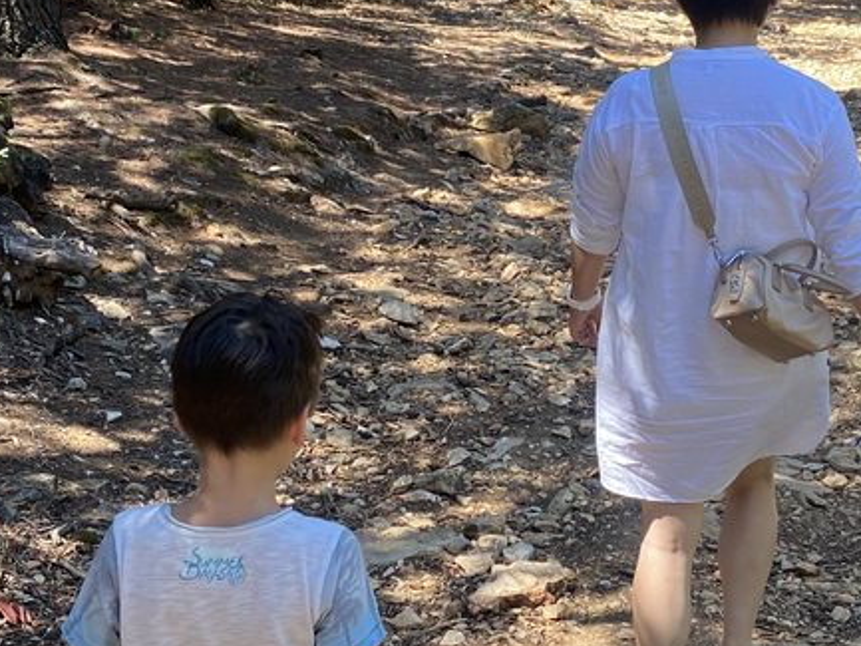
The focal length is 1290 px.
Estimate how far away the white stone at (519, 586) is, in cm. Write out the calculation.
Opposite edges: (468, 594), (571, 578)
Real size ≈ 30.3 cm
Size in the image = √((571 - 468)² + (594 - 578)²) = 104 px
Depth = focal length × real size / size in the image = 1290 × 30.3 / 104 = 375.8 cm
